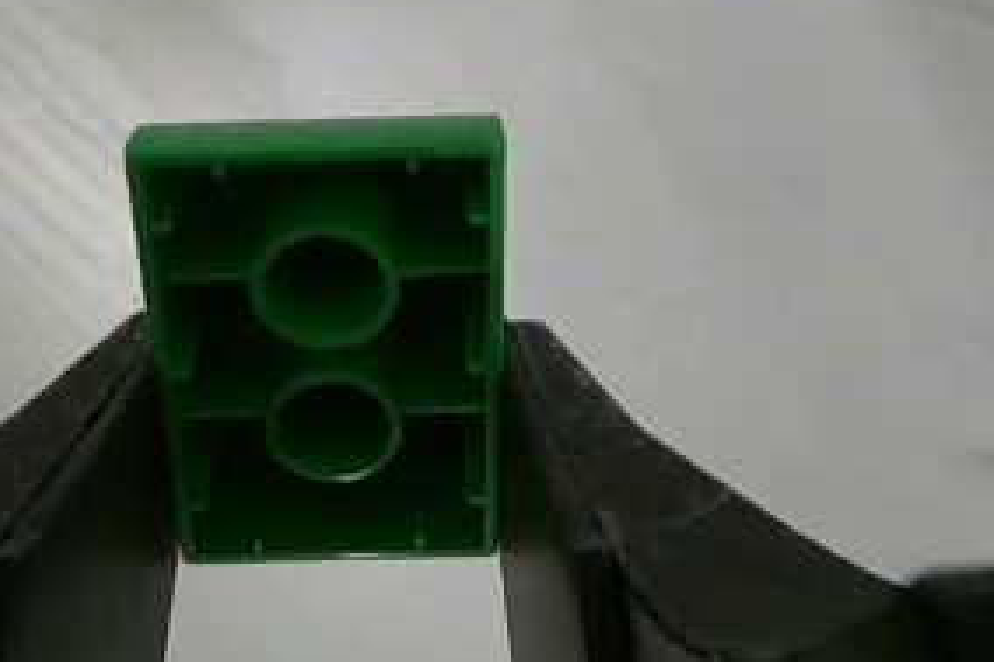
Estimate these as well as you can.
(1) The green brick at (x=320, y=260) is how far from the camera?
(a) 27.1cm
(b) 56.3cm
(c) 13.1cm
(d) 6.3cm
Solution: (c)
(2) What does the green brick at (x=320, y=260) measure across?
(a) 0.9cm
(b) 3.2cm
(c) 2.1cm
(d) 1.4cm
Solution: (b)
